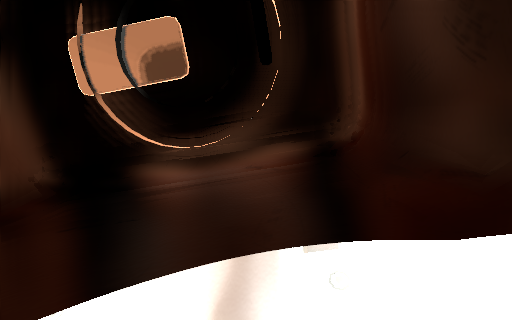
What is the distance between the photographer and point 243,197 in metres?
0.036

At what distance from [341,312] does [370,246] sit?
1.9cm

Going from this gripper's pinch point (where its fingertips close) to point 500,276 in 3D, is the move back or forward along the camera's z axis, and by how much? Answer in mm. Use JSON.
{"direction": "forward", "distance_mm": 91}

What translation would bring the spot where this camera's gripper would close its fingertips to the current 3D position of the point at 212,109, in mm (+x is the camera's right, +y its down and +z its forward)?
(-7, -8, -99)

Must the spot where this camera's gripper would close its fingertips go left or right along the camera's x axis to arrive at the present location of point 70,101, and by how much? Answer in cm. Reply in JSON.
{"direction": "left", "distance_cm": 3.7}

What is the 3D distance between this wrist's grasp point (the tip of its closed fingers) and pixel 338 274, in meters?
0.099

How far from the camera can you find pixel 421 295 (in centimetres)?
6.0

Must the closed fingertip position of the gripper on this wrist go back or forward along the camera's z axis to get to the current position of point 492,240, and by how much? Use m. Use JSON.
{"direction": "forward", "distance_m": 0.090}

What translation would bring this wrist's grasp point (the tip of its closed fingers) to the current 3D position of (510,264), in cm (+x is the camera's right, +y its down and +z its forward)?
(22.3, 9.3, 9.0)

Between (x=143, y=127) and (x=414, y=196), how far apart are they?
0.054 meters

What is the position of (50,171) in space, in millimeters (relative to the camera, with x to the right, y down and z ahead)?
(-43, 2, 60)

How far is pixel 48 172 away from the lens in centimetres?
6.0

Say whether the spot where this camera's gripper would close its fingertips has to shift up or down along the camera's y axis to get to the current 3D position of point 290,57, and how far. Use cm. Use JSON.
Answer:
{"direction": "up", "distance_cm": 1.8}

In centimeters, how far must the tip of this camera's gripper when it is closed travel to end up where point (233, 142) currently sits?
9.9

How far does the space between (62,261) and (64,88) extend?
0.050 m

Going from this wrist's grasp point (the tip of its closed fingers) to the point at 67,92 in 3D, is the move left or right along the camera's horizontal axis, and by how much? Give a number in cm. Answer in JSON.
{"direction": "left", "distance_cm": 3.8}

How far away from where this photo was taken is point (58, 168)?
61 mm

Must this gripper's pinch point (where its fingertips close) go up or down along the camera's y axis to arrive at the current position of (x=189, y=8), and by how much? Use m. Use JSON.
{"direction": "up", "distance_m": 0.028}

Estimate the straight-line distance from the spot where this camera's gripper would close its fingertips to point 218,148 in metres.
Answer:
0.099

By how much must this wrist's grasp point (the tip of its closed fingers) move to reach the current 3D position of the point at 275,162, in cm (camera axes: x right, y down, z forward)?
(0.6, 0.3, -10.6)
